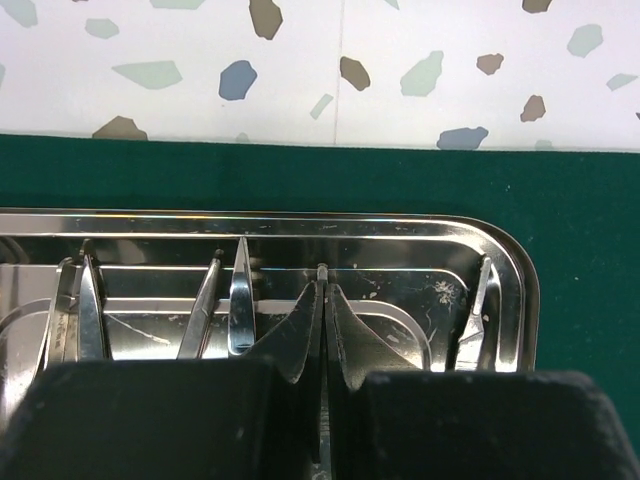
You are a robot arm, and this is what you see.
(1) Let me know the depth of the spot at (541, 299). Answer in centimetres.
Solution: 15.7 centimetres
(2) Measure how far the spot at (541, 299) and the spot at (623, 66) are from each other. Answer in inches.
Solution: 3.7 inches
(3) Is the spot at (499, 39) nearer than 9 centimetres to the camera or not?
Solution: no
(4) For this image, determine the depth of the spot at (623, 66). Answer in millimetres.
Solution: 149 millimetres
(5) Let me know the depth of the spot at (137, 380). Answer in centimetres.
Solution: 3.3 centimetres
